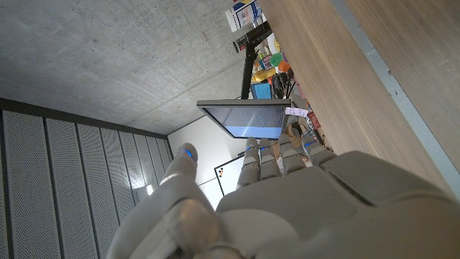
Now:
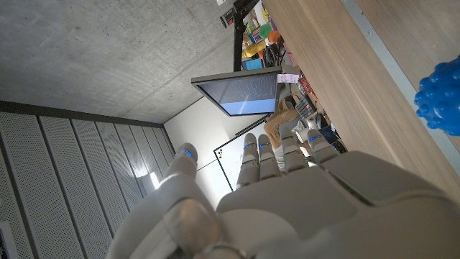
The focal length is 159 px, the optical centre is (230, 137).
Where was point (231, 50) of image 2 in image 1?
[241, 72]
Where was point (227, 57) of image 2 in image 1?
[236, 78]
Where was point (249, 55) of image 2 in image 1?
[258, 79]
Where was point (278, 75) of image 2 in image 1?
[286, 108]
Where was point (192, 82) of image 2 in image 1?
[198, 104]
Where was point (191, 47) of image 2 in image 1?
[202, 66]
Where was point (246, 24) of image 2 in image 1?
[257, 51]
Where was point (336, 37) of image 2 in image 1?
[354, 87]
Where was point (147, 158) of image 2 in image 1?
[146, 169]
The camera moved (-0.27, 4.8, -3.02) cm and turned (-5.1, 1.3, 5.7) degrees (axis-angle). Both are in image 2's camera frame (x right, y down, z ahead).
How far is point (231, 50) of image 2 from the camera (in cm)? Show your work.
Same point in image 1: (241, 72)
Lens distortion: small, but non-square pixels can throw off triangulation
Depth by eye ~ 177.9 cm
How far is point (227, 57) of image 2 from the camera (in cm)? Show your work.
Same point in image 1: (236, 78)
Lens distortion: small, but non-square pixels can throw off triangulation
Depth by eye ~ 188.0 cm
